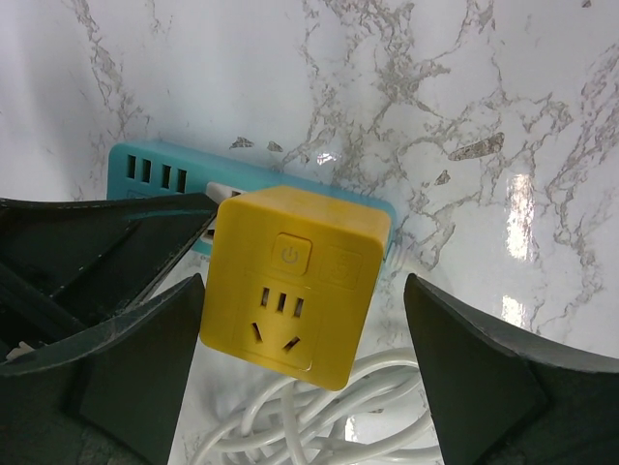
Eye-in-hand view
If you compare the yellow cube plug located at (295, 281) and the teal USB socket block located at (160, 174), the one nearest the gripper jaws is the yellow cube plug.
